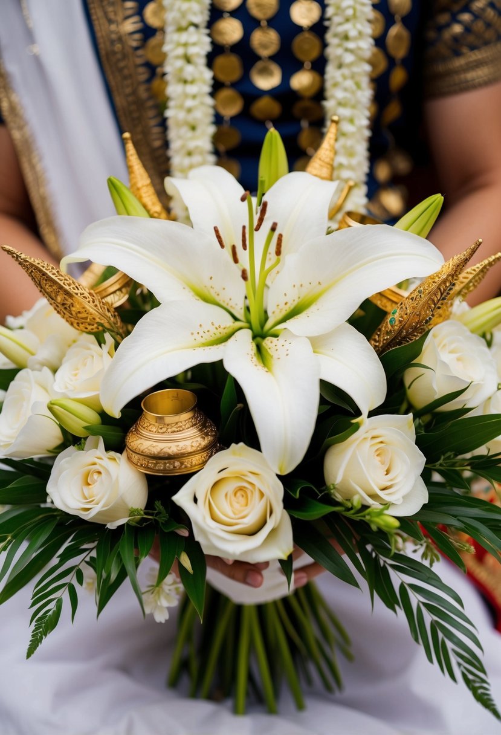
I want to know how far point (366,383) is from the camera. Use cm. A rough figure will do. 41 cm
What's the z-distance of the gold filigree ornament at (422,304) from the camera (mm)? 448 mm
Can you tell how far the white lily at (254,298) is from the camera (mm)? 457 mm
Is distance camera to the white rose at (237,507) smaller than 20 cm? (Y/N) N
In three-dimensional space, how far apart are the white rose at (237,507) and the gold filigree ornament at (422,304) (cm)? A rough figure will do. 14 cm
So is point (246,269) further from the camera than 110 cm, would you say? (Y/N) N
